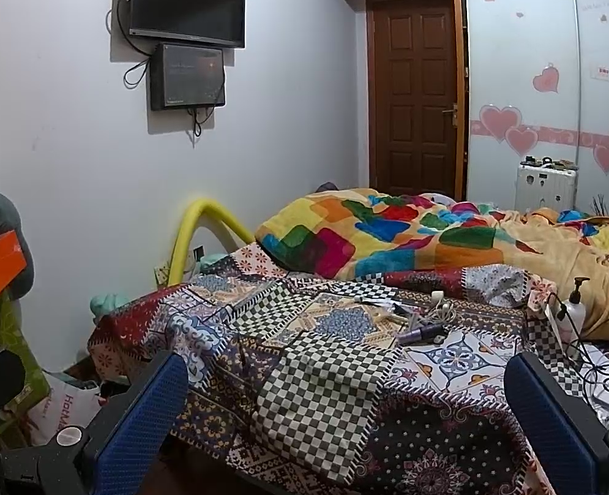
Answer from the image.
**Is the separation between pixel <523, 146> and the camera under 1.2 meters? Yes or no?**
no

**Between the bed at <354, 354> and pixel <109, 141>, what's the distance?**
1.23 meters

**Give me the depth of pixel <109, 141>.**
1.30 meters

